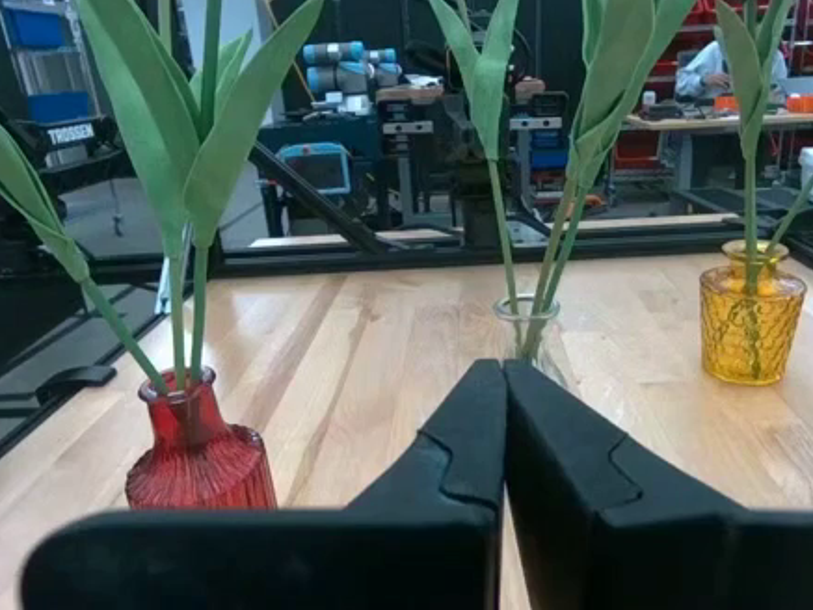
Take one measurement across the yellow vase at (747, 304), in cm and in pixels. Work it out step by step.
Real size ≈ 10.6 cm
Opposite edges: (728, 379), (764, 243)
Size in the image = sqrt((764 - 728)^2 + (379 - 243)^2) = 141 px
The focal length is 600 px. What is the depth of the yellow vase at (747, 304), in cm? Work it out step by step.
Distance = focal length * real size / size in the image = 600 * 10.6 / 141 = 45.1 cm
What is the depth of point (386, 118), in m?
2.772
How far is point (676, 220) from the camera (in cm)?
83.2
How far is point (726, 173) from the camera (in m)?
3.317
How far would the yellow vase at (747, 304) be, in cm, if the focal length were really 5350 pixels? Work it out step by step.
Distance = focal length * real size / size in the image = 5350 * 10.6 / 141 = 402.2 cm
